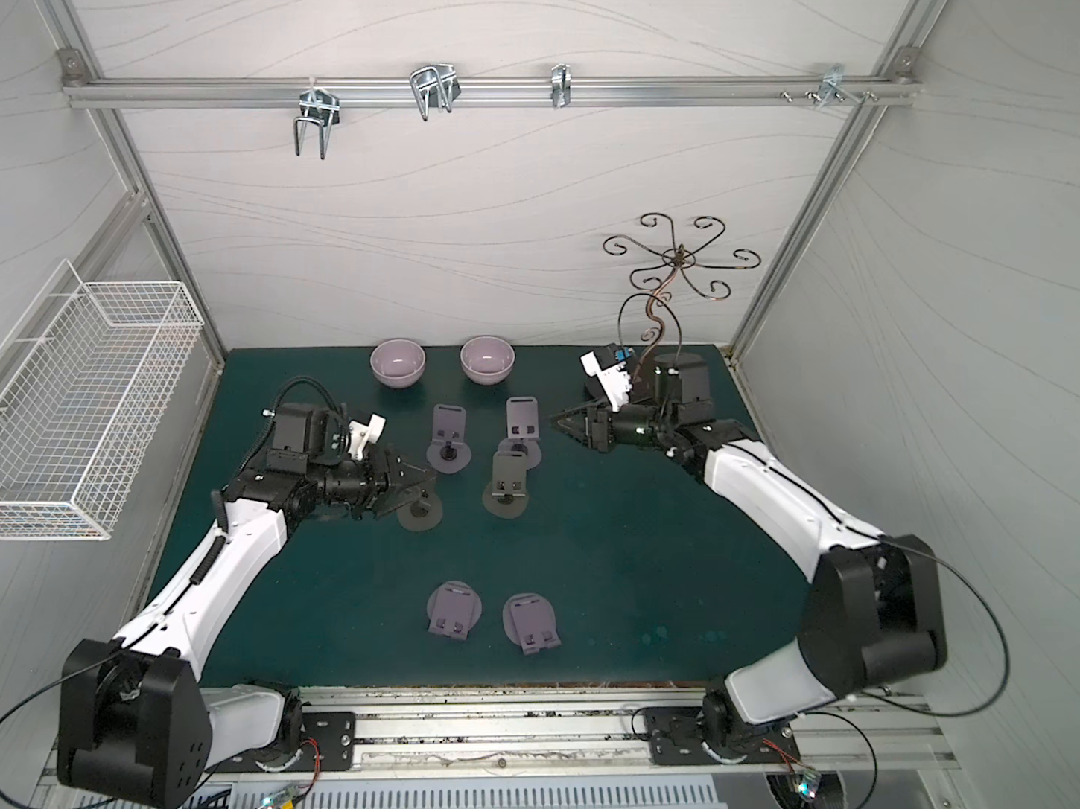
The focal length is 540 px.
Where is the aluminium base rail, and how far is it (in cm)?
(407, 734), 76.4 cm
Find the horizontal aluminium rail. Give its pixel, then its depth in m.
(71, 88), 0.779 m
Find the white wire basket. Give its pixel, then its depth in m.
(59, 436), 0.697 m
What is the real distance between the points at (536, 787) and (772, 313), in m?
0.995
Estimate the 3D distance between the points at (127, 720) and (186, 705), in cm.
6.5
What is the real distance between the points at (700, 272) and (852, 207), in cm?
27.7
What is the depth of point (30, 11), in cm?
73.2
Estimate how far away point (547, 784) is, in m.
0.722
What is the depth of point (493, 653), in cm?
82.9
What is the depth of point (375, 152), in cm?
92.1
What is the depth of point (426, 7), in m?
0.767
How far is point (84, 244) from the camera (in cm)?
83.0
